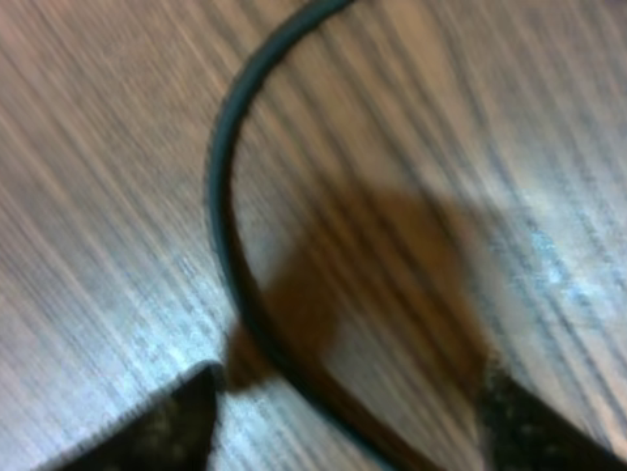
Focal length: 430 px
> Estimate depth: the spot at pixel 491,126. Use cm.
8.1 cm.
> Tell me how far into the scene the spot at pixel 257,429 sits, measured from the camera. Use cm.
10.5 cm.
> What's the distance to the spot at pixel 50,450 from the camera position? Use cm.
11.5 cm.
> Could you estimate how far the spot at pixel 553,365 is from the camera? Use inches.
3.5 in.
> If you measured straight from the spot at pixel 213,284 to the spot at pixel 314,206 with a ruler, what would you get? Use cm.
2.9 cm.
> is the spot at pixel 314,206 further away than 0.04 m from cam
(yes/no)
Yes.
